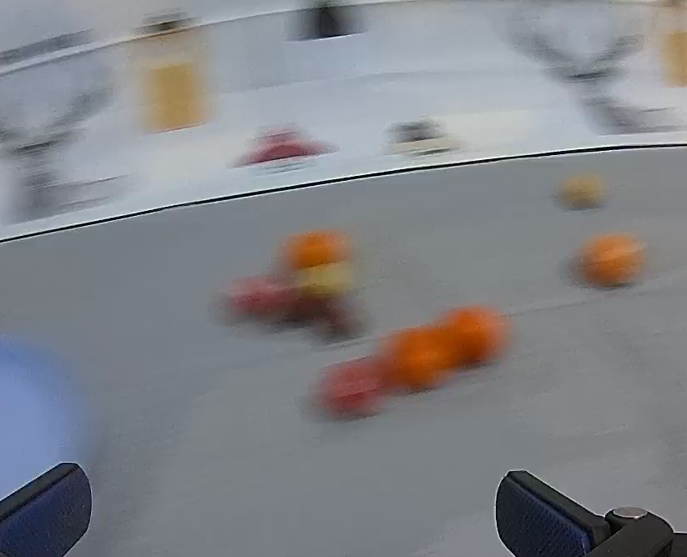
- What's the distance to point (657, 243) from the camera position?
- 469 mm
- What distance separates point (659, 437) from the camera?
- 316 mm
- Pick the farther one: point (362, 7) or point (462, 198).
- point (362, 7)
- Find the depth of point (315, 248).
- 443 mm
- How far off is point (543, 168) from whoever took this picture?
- 568 mm
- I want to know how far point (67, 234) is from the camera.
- 533 mm
